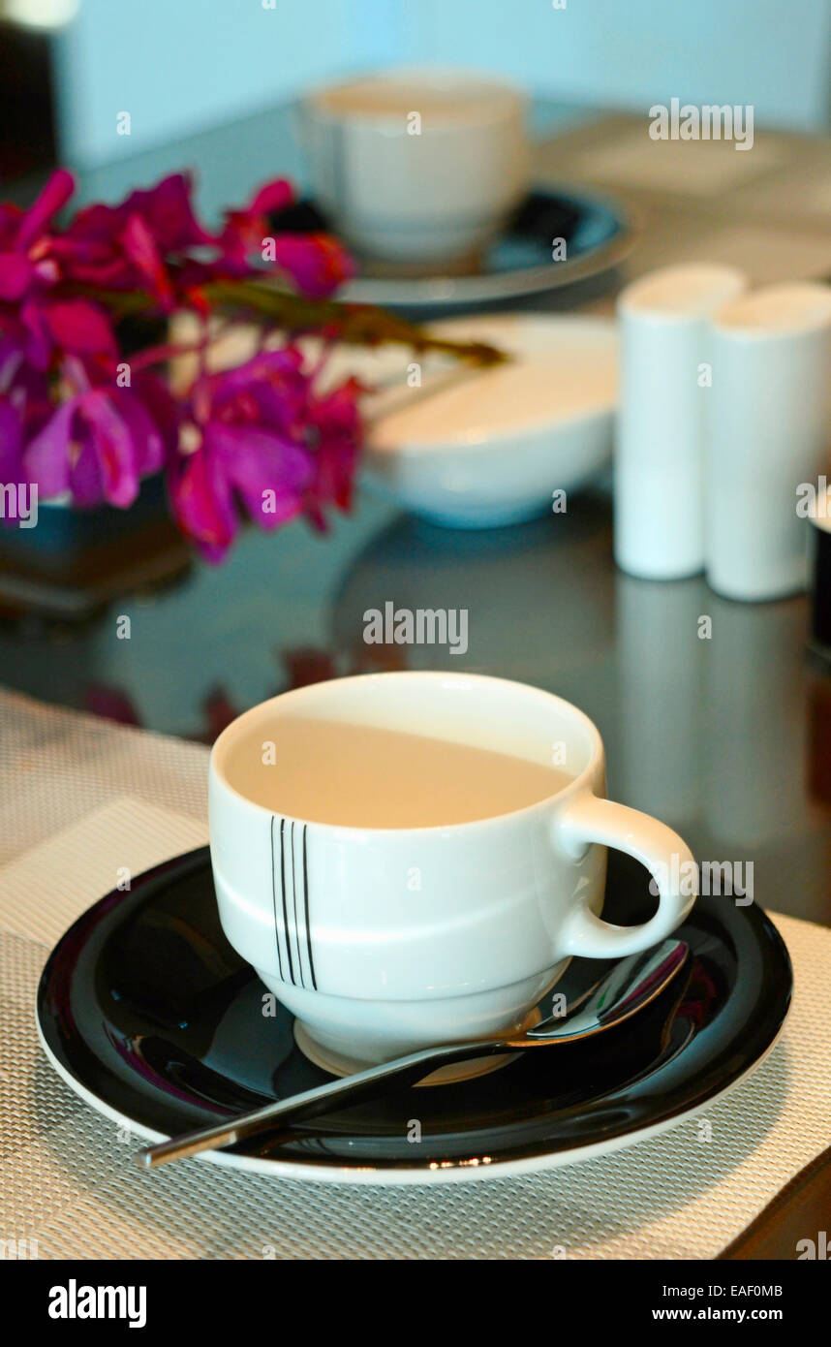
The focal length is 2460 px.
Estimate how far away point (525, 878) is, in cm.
49.6
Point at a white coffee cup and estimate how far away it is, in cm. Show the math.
Location: (464, 870)
Edge pixels: (221, 915), (669, 830)
Span in pixels = √((669 - 221)² + (915 - 830)²) = 456 px
True span ≈ 9.3 cm
Distance from the camera = focal length × true span / span in pixels = 2460 × 9.3 / 456 = 50.2 cm
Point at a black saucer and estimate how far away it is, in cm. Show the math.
Location: (528, 1112)
Edge pixels: (44, 1031), (759, 1057)
Span in pixels = √((759 - 44)² + (1057 - 1031)²) = 715 px
True span ≈ 14.8 cm
Distance from the camera = focal length × true span / span in pixels = 2460 × 14.8 / 715 = 50.9 cm
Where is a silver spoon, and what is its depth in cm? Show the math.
Location: (417, 1066)
Edge pixels: (138, 1163), (689, 956)
Span in pixels = √((689 - 138)² + (1163 - 956)²) = 589 px
True span ≈ 12.1 cm
Distance from the camera = focal length × true span / span in pixels = 2460 × 12.1 / 589 = 50.5 cm
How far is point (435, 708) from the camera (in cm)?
54.6
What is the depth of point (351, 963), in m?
0.496
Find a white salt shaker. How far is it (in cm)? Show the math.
Location: (665, 417)
Edge pixels: (652, 579), (682, 266)
Span in pixels = √((682 - 652)² + (579 - 266)²) = 314 px
True span ≈ 9.5 cm
Distance from the camera = focal length × true span / span in pixels = 2460 × 9.5 / 314 = 74.4 cm
